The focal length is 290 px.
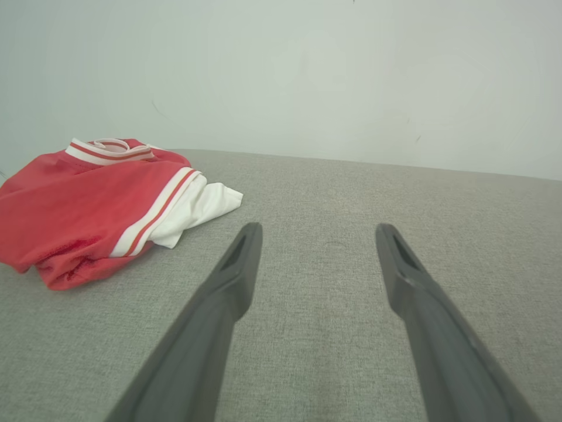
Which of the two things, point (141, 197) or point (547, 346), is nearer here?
point (547, 346)

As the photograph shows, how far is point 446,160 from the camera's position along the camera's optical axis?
0.632 metres

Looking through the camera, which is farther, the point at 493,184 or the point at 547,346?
the point at 493,184

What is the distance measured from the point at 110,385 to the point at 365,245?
0.725 feet

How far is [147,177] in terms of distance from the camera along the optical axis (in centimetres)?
29.0

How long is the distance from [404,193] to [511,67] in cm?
43.9

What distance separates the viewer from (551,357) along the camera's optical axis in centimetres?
17.5

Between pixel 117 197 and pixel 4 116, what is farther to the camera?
pixel 4 116

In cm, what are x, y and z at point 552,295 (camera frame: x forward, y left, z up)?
(21.6, -23.6, -7.3)

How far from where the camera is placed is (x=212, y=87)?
2.035 ft

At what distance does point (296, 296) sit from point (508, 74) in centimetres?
64.8

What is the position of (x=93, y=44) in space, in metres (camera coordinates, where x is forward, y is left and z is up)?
(0.607, 0.376, 0.335)

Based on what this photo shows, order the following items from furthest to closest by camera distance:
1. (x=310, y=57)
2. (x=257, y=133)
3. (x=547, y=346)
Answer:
(x=257, y=133)
(x=310, y=57)
(x=547, y=346)

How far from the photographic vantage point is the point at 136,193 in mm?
281

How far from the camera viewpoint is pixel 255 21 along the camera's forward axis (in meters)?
0.552

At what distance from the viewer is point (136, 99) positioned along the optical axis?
651 millimetres

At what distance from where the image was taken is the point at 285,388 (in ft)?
0.564

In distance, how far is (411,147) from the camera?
630mm

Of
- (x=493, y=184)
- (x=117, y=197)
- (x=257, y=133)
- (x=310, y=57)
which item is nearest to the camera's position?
(x=117, y=197)

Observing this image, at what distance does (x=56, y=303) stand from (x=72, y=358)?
0.054 meters

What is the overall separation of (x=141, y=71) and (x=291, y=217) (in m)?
0.526

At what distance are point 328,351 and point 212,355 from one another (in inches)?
5.68

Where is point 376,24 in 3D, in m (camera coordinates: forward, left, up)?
(0.528, -0.179, 0.351)
